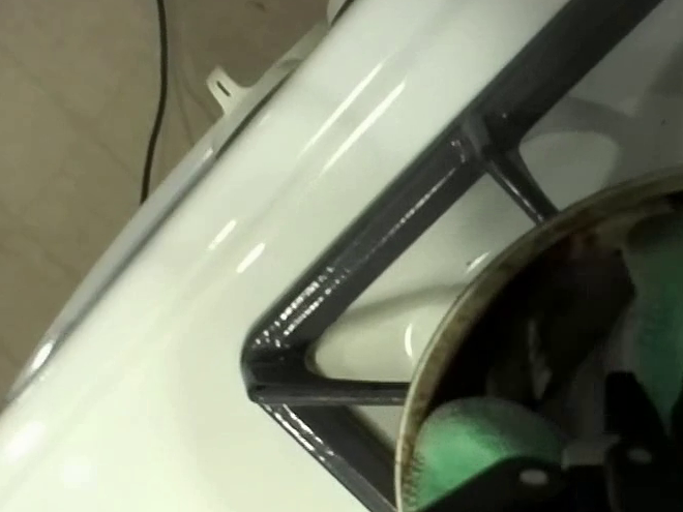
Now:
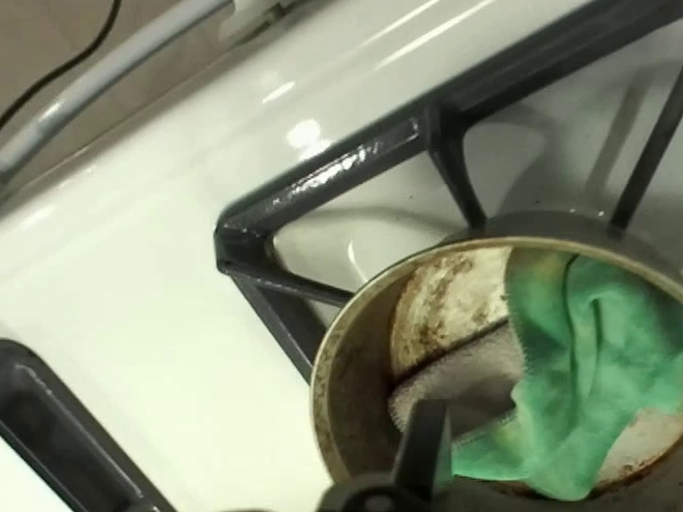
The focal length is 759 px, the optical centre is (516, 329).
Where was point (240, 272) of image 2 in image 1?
[275, 395]
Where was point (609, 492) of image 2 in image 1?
out of view
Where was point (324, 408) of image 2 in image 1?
out of view
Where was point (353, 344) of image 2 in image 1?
hidden
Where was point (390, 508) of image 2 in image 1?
on the gripper
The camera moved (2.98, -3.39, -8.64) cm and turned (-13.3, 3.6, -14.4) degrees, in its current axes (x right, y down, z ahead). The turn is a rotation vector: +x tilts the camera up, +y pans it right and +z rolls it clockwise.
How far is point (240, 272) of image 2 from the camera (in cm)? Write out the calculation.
Match in image 1: (275, 395)
Lens distortion: small
Corrected for the turn = (275, 395) rotated by (13.3, -3.6, 14.4) degrees = (231, 148)
Shift in y = 148 - 272 = -124 px
Pixels from centre = 148 - 329 = -181 px
Depth = (focal length * move down - pixels from centre * move ahead) / shift = (759 * (-3.39) - (-181) * (-8.64)) / (-124) = (-2573.01 - 1563.84) / (-124) = -4136.85 / (-124) = 33.4 cm
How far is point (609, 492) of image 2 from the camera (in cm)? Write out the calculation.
Match in image 1: out of view, so can't triangulate
Depth by eye: about 34.8 cm
